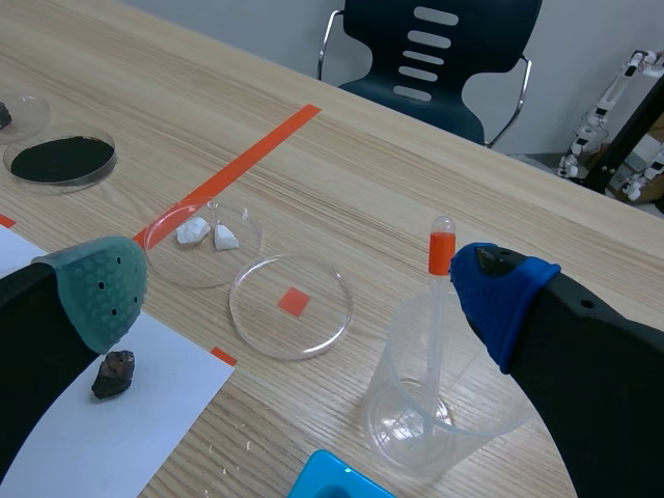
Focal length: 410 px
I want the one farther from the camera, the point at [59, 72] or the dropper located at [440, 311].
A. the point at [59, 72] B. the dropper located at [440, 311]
A.

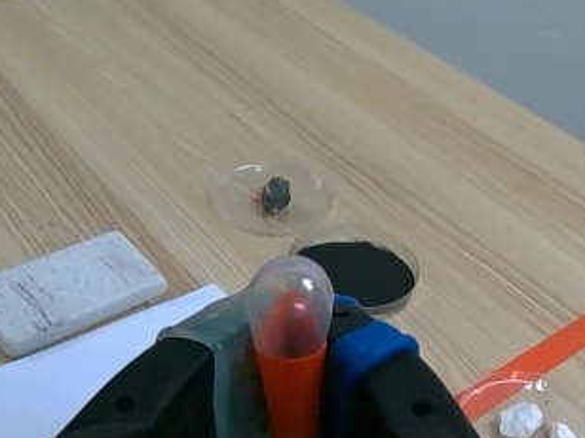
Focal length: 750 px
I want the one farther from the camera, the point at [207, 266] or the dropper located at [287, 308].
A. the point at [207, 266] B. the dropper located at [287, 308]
A.

